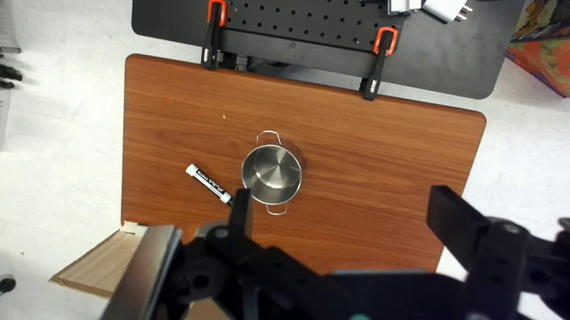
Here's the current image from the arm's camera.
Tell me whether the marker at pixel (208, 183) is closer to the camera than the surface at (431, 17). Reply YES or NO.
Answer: NO.
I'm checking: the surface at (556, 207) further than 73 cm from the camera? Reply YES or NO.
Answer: YES.
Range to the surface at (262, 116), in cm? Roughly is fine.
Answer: 54 cm.
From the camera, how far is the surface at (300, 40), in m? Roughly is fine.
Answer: 0.52 m.
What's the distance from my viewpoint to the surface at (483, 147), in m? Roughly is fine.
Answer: Maybe 1.24 m.
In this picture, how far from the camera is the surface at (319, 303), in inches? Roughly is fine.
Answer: That's 3 in.
